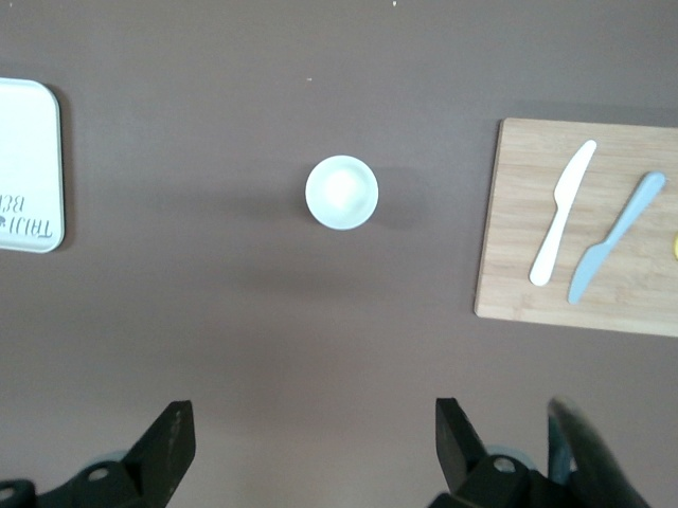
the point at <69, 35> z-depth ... 504 mm
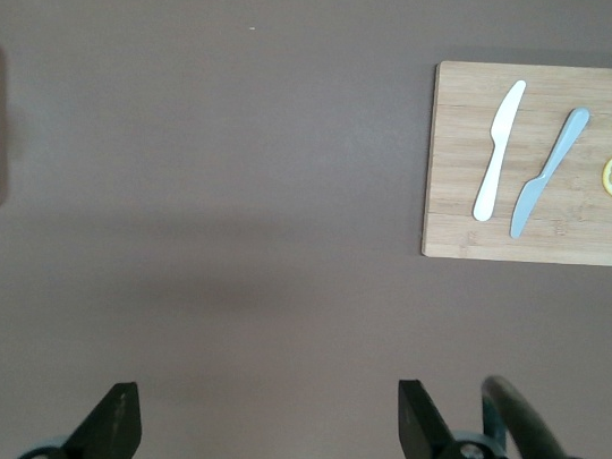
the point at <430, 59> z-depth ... 536 mm
